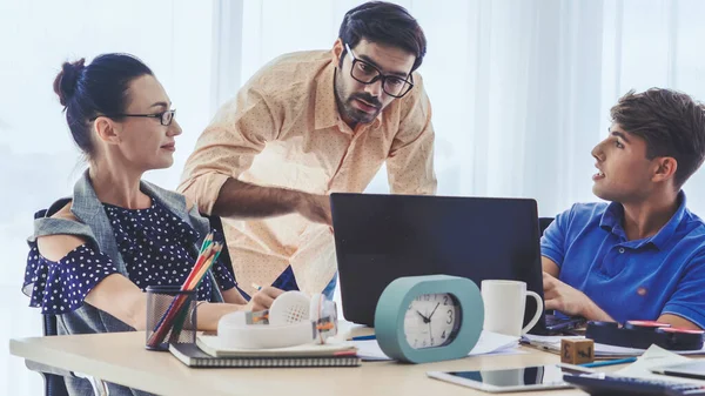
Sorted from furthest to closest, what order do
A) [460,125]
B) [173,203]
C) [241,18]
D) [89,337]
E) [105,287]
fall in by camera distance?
1. [460,125]
2. [241,18]
3. [173,203]
4. [105,287]
5. [89,337]

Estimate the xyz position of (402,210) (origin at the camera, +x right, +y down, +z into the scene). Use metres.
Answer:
(0.08, 0.02, 1.53)

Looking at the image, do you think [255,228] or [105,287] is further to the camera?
[255,228]

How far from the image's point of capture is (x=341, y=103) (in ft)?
8.43

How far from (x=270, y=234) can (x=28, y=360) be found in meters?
1.33

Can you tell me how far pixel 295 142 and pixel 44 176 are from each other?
2.78ft

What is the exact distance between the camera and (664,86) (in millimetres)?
3973

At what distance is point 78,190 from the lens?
1898 millimetres

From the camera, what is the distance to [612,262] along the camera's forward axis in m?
2.02

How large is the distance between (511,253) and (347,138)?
3.71ft

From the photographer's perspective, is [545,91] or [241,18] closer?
[241,18]

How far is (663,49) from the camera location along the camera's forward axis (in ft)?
13.2

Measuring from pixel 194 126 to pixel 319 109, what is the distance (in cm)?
71

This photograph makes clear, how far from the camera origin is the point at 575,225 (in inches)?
85.2

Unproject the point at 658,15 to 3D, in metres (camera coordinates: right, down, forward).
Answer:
(1.35, -0.80, 4.03)

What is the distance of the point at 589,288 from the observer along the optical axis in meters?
2.00

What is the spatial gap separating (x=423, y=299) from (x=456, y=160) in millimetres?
2724

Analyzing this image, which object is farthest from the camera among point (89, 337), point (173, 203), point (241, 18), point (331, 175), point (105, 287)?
point (241, 18)

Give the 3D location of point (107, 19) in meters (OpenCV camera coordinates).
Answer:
(-0.78, -0.57, 2.92)

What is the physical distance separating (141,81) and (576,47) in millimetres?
2600

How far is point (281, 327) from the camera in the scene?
48.0 inches

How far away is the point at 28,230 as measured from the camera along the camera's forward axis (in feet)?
9.34

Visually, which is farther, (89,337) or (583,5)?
(583,5)
